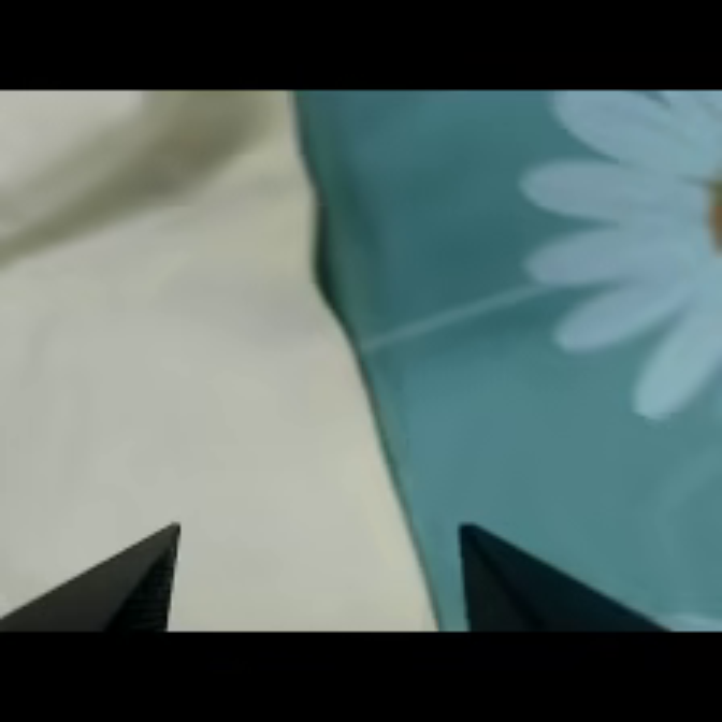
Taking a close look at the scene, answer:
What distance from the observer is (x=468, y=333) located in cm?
21.3

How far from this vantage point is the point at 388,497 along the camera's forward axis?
0.832 ft

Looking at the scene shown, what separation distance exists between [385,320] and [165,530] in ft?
0.297

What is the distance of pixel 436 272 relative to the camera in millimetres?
210

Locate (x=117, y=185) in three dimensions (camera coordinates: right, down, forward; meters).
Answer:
(-0.068, -0.075, 0.257)

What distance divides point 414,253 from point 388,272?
0.010 m

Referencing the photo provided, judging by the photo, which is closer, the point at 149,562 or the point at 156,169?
the point at 149,562

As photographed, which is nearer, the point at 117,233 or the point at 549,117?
the point at 549,117

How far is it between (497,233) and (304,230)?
6.0cm

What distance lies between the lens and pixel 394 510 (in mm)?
254

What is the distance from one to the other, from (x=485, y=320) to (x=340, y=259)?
48 millimetres

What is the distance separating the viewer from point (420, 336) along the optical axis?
0.726ft

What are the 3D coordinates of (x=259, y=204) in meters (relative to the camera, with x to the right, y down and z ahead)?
(-0.017, -0.061, 0.231)

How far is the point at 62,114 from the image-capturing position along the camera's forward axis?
0.259 meters

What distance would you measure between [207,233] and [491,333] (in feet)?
0.327

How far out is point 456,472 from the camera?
0.773 ft

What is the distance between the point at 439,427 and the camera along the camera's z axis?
0.231m

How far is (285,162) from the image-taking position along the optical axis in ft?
0.721

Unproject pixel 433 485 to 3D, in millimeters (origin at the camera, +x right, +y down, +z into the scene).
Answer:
(39, 28, 242)

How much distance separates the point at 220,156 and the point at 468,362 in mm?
100

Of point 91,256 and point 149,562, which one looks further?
point 91,256
